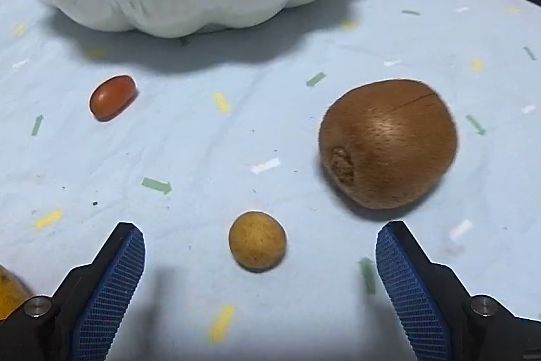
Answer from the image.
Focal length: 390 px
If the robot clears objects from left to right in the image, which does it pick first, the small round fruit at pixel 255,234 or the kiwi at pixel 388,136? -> The small round fruit
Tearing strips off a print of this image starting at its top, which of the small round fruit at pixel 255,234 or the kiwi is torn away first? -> The kiwi
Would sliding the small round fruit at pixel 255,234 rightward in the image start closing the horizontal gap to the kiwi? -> Yes
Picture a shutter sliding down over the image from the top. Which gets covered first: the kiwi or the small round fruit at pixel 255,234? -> The kiwi
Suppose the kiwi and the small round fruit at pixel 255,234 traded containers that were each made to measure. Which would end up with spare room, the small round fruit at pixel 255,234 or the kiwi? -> The small round fruit
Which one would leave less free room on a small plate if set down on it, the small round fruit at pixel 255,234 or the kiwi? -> The kiwi
